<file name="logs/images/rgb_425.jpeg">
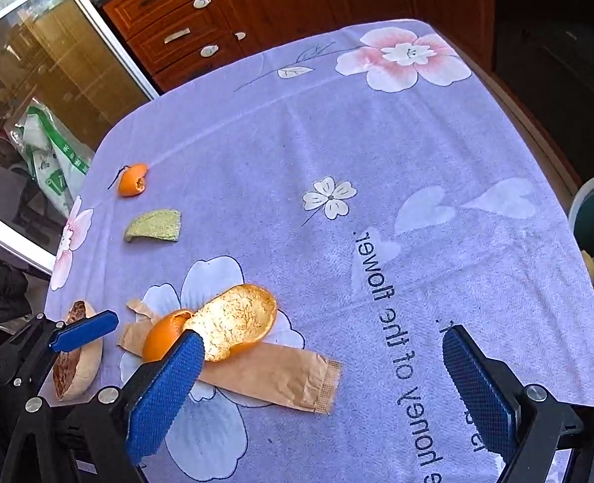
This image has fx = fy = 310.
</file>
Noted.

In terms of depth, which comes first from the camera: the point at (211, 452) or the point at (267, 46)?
Pretty sure it's the point at (211, 452).
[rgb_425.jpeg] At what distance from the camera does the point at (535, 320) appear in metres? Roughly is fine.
Around 0.14 m.
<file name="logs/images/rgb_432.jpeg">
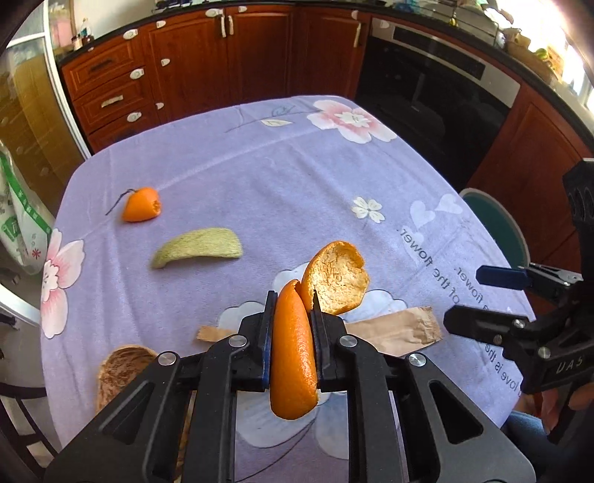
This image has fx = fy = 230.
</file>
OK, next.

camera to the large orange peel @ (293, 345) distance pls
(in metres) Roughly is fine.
0.08 m.
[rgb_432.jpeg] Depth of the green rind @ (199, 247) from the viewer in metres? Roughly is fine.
Roughly 0.18 m from the viewpoint.
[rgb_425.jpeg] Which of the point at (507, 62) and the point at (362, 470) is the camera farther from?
The point at (507, 62), it's more distant.
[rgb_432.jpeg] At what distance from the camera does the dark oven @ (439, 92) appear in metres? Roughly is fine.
The dark oven @ (439, 92) sits about 0.50 m away.
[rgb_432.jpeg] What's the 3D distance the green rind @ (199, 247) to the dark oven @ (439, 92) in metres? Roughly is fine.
It comes to 0.79 m.
